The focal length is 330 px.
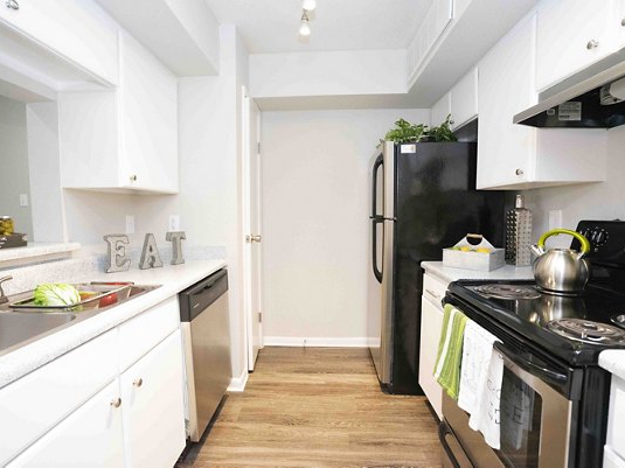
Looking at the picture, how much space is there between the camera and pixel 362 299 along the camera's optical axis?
3008 mm

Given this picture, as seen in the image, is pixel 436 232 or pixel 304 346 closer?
pixel 436 232

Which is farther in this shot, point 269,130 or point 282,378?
point 269,130

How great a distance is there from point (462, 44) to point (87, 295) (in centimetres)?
216

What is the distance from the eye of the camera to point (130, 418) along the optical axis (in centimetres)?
110

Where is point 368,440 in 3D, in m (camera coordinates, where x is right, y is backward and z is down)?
(0.30, -1.76, 1.11)

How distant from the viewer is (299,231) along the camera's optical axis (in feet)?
9.78

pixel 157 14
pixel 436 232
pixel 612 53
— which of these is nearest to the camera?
pixel 612 53

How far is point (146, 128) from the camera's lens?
5.76 feet

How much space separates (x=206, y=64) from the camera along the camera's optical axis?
195 centimetres

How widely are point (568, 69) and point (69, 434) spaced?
6.49ft

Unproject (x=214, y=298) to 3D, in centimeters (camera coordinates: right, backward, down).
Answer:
(-56, -183, 36)

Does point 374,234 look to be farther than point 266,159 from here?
No

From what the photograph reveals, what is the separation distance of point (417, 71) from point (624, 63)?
1.53 metres

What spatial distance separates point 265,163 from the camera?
2944mm

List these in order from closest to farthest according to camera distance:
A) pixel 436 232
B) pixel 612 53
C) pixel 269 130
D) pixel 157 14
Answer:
pixel 612 53 → pixel 157 14 → pixel 436 232 → pixel 269 130

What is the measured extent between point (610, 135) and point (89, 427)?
2.17 meters

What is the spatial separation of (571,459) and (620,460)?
10 cm

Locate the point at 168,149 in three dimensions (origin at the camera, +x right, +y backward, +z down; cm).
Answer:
(-90, -201, -52)

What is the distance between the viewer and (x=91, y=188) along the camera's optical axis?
1590 millimetres

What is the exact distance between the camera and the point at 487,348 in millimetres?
1045

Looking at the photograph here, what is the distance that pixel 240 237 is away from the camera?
221cm

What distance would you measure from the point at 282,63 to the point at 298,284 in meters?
1.86
